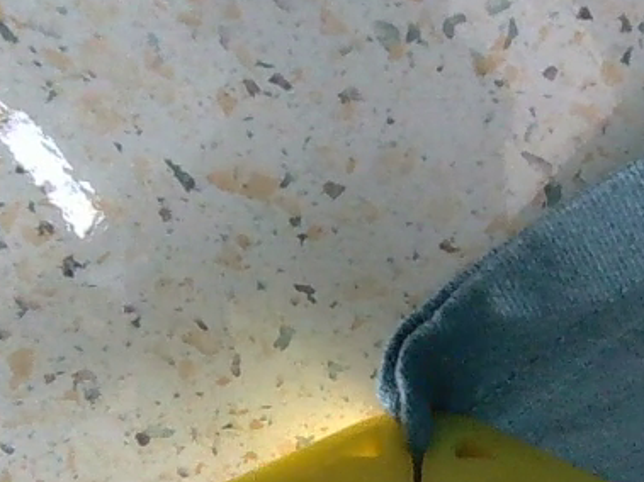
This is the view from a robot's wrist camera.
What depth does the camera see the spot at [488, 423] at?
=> 90 millimeters
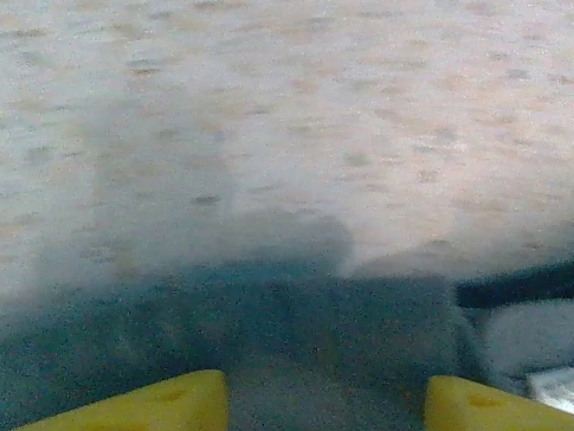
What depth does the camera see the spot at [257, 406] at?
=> 103 millimeters
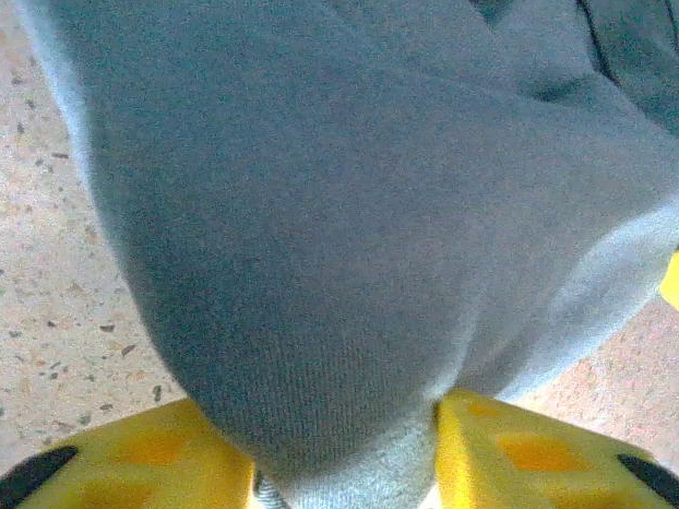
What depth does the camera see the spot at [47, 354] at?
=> 98 millimeters
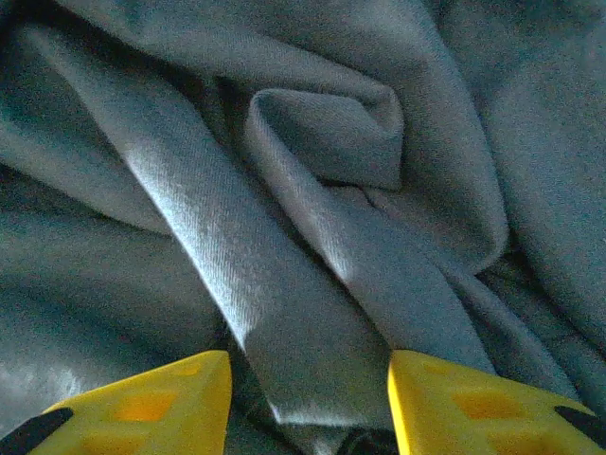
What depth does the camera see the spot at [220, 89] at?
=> 114 millimeters
